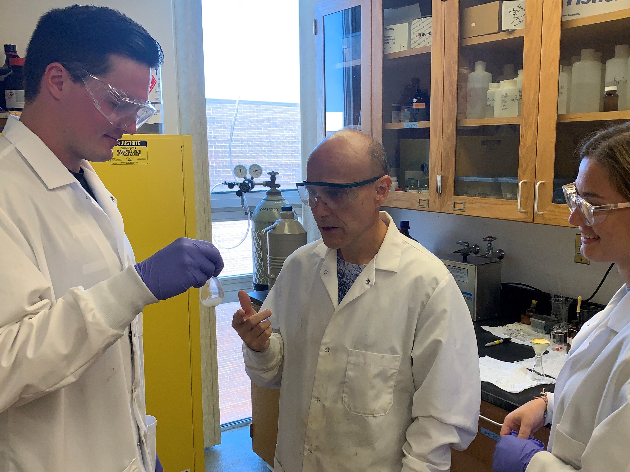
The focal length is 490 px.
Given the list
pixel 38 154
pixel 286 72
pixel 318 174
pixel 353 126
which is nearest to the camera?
pixel 38 154

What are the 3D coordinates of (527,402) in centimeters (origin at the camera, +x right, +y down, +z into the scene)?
(65, 51, 148)

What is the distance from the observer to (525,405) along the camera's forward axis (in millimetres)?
1324

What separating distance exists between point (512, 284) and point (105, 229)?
71.8 inches

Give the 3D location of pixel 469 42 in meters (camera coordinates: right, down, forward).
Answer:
(0.66, -0.82, 2.07)

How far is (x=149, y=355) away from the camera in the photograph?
7.23ft

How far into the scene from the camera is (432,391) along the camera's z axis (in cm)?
121

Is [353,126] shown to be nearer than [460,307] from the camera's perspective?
No

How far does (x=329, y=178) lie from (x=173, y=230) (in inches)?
43.0

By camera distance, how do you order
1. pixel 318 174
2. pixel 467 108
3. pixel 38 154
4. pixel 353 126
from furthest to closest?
1. pixel 353 126
2. pixel 467 108
3. pixel 318 174
4. pixel 38 154

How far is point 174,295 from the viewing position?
115cm

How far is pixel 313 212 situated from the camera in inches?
55.1

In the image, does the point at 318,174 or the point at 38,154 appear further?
the point at 318,174

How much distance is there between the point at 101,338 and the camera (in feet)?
3.21

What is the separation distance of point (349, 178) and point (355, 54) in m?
1.49

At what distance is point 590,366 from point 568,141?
1008 millimetres

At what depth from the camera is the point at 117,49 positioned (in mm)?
1161

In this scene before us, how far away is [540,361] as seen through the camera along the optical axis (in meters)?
1.72

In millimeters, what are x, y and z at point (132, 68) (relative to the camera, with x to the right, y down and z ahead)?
(-434, -399, 1199)

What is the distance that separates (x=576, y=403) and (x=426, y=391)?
1.14ft

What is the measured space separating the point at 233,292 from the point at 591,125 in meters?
2.22

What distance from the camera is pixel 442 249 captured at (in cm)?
267

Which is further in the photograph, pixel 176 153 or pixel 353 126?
pixel 353 126
